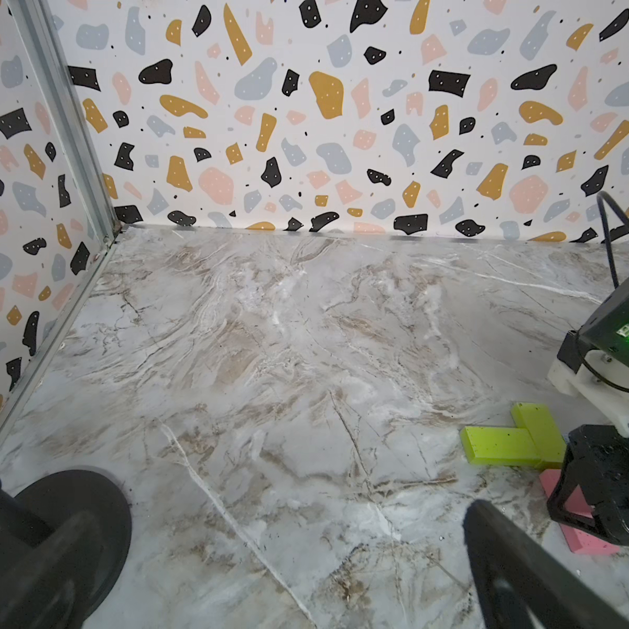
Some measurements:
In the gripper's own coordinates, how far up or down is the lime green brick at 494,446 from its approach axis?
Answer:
down 0.147 metres
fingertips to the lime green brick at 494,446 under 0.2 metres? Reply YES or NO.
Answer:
NO
